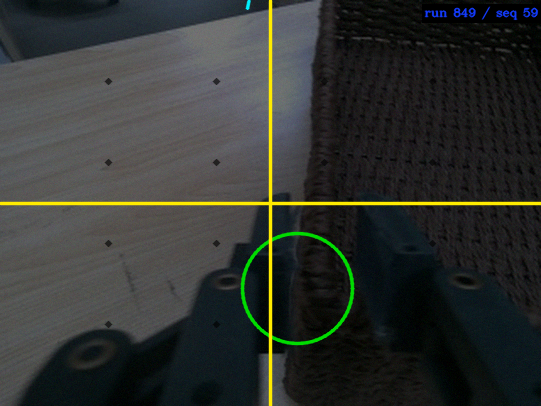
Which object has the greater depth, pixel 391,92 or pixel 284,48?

Pixel 284,48.

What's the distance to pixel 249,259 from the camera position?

78 mm.

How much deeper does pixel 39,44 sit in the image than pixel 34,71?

1061 mm.

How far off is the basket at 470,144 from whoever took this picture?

299 mm.

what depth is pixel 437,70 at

361 mm.

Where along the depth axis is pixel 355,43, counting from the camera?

385 mm.

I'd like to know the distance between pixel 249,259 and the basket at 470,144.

287 mm.

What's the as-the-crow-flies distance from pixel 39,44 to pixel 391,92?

1543 mm.

